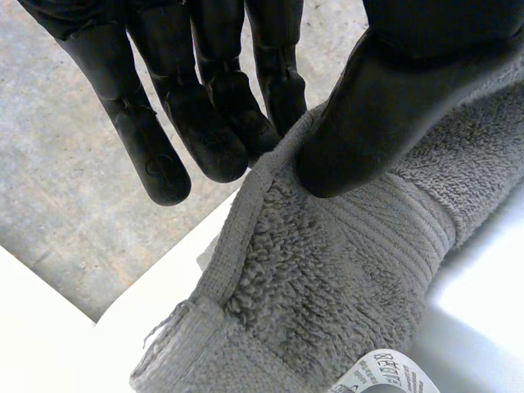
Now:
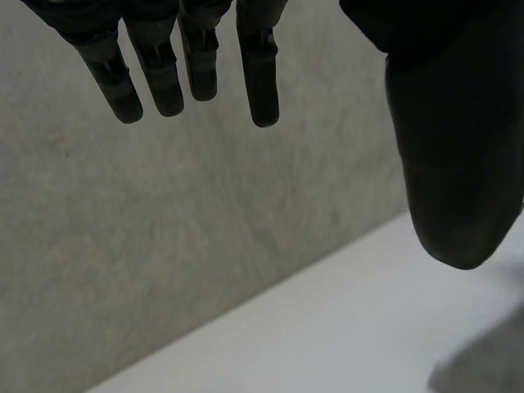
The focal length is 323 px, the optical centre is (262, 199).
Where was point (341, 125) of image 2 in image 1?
out of view
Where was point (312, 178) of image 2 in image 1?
out of view
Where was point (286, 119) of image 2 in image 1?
out of view
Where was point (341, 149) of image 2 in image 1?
out of view
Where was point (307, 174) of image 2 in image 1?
out of view
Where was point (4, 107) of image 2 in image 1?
out of view
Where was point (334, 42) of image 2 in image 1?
out of view
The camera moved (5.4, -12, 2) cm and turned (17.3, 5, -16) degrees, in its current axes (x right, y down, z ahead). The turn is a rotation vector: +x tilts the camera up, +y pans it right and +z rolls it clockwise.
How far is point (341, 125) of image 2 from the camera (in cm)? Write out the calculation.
Match in image 1: out of view, so can't triangulate
Depth by eye ≈ 76.0 cm
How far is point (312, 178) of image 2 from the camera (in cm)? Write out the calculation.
Match in image 1: out of view, so can't triangulate
Depth by eye ≈ 71.8 cm
